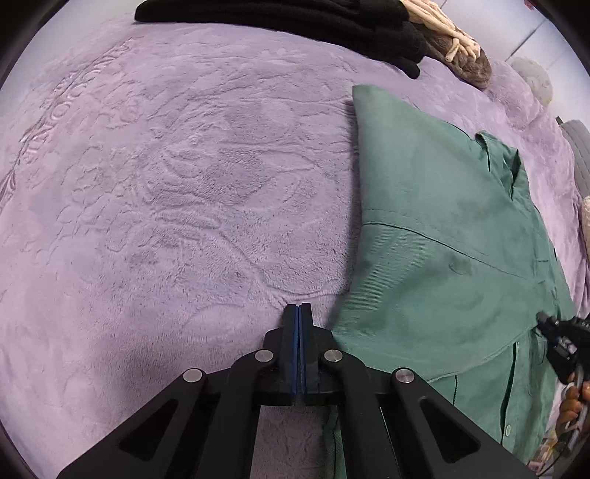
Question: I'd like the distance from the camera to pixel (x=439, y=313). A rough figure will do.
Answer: 12 cm

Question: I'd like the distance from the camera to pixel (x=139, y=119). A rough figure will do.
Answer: 11 cm

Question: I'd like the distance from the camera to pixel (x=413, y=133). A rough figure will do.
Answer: 14 cm

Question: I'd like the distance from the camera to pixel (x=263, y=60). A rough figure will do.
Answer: 15 cm

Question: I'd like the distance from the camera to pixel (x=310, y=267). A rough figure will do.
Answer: 11 cm

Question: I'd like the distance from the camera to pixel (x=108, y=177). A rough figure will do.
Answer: 10 cm

